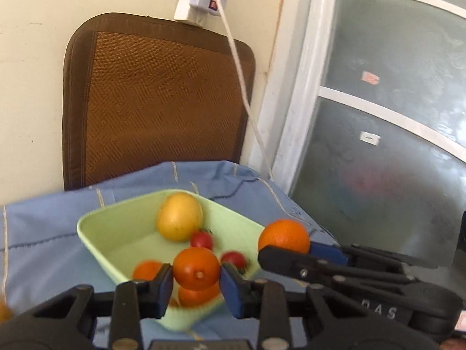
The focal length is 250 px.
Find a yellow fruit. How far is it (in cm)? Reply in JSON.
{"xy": [180, 216], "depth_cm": 29.3}
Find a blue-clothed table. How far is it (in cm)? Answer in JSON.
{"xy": [23, 235], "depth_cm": 27.8}
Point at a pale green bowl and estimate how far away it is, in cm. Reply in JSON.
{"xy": [98, 235], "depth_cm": 26.9}
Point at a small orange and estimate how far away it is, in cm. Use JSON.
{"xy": [196, 269], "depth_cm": 14.0}
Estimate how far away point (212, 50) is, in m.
0.38
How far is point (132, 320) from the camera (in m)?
0.07
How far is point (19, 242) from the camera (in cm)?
26.6
